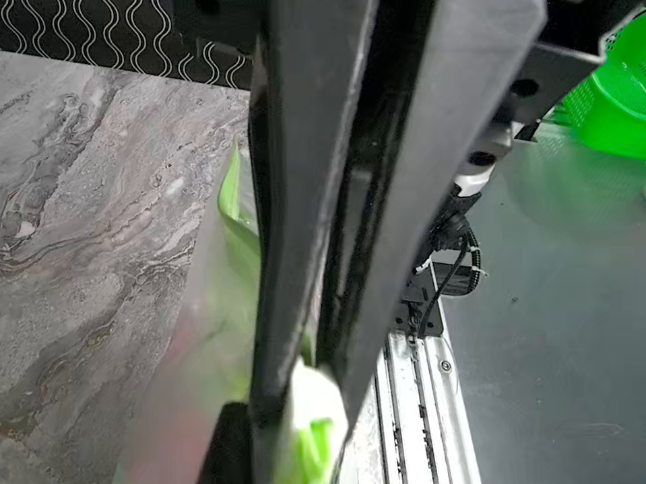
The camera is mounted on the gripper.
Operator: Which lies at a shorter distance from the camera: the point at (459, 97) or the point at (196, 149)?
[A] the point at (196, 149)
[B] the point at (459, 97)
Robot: B
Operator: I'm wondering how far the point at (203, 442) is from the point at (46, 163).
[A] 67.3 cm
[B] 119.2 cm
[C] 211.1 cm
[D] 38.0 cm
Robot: D
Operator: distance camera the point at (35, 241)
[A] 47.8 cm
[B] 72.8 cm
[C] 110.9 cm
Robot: A
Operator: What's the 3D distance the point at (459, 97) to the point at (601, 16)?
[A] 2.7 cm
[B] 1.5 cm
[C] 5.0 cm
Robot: C
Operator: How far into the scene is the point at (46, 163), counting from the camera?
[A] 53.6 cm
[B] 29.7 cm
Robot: A
